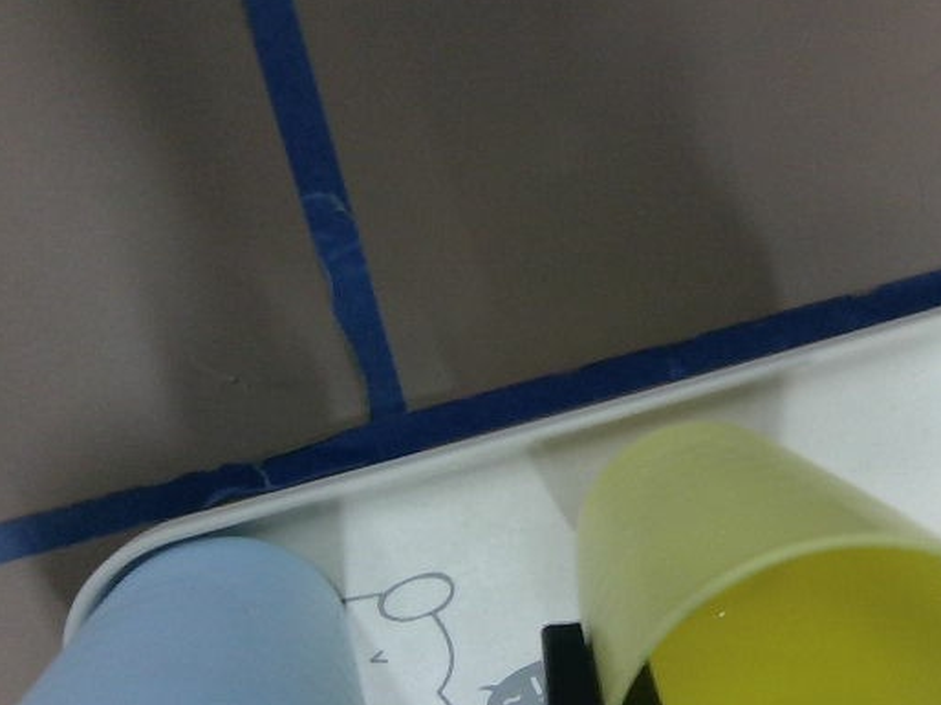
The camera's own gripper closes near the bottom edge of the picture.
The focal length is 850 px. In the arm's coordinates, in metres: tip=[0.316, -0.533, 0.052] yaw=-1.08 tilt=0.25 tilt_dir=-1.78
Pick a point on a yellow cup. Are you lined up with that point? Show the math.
Yellow cup: pixel (789, 608)
Where the gripper would land: (531, 541)
Error right in the image: about 0.057 m
Error up in the image: about -0.010 m
Image right, in the arm's axes = (cos(yaw), sin(yaw)) = (cos(-1.08), sin(-1.08)) = (0.471, -0.882)
Image up, in the arm's axes = (-sin(yaw), cos(yaw)) = (0.882, 0.471)
Move = error right * image right + error up * image up = 0.057 * (0.471, -0.882) + (-0.010) * (0.882, 0.471) = (0.018, -0.055) m
Target = tip + move = (0.316, -0.533) + (0.018, -0.055) = (0.334, -0.588) m
Length of the move = sqrt(0.018^2 + (-0.055)^2) = 0.058 m
Lined up (within 0.02 m)? 0.058 >= 0.02, so no
